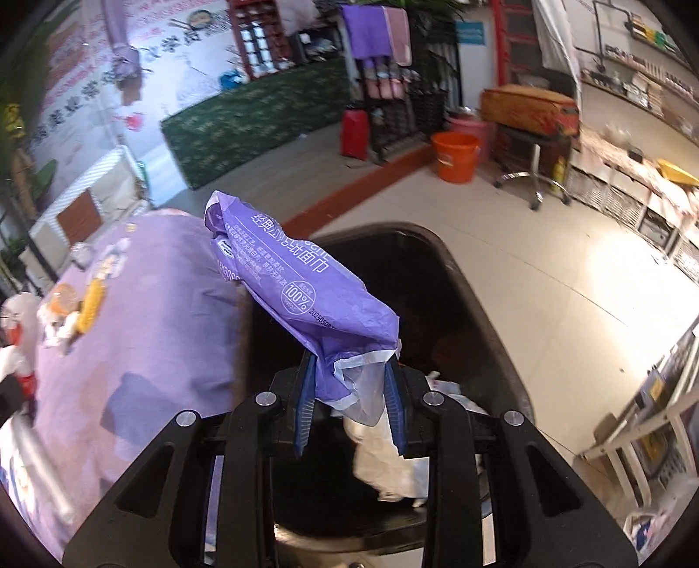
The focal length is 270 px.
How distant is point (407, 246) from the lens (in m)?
0.31

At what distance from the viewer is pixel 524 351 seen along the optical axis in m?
0.76

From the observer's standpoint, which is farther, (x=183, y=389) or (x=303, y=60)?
(x=303, y=60)

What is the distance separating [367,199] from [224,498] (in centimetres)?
160.7

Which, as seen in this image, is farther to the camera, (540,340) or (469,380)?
(540,340)

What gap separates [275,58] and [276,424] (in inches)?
129.02

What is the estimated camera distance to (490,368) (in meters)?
0.18

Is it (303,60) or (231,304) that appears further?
(303,60)

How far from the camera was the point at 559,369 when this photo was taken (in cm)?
66.9

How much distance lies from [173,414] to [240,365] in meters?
0.08

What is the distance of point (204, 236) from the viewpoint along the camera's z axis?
0.40 metres

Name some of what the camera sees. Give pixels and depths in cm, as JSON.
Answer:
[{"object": "open black trash bin", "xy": [476, 309], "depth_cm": 20.9}, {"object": "purple tissue wrapper", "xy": [302, 297], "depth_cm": 11.7}]

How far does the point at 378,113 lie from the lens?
138.8cm

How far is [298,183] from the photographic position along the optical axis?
5.212 ft

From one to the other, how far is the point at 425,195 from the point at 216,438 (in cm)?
159.3

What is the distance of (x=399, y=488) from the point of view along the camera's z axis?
0.624ft

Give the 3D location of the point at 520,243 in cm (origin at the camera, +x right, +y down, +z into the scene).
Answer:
(80.3, -19.0, 108.6)

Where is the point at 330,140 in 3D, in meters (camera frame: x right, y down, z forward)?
(-0.174, -1.224, 2.090)
